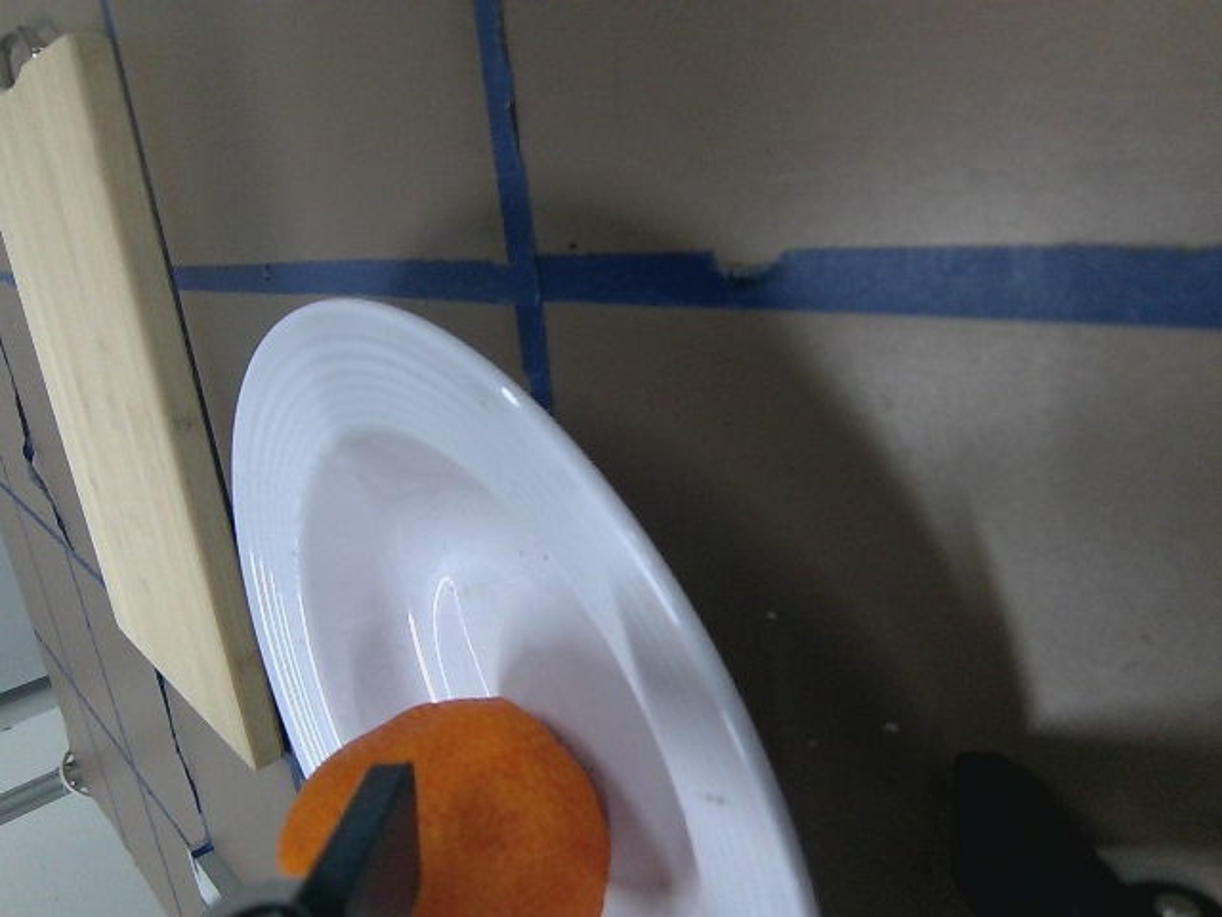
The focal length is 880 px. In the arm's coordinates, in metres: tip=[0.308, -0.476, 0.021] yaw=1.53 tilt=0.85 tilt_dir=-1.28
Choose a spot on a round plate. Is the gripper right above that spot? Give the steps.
Round plate: at (440, 549)
Going straight down, the gripper lands at: (760, 729)
Error right in the picture: about -0.097 m
Error up in the picture: about 0.010 m
Picture right, in the arm's axes = (cos(yaw), sin(yaw)) = (cos(1.53), sin(1.53)) = (0.041, 0.999)
Picture up, in the arm's axes = (-sin(yaw), cos(yaw)) = (-0.999, 0.041)
Move = error right * picture right + error up * picture up = -0.097 * (0.041, 0.999) + 0.010 * (-0.999, 0.041) = (-0.014, -0.096) m
New position = tip + move = (0.308, -0.476) + (-0.014, -0.096) = (0.294, -0.572) m
Distance to move = sqrt((-0.014)^2 + (-0.096)^2) = 0.097 m
Lined up (within 0.02 m)? 0.097 >= 0.02, so no
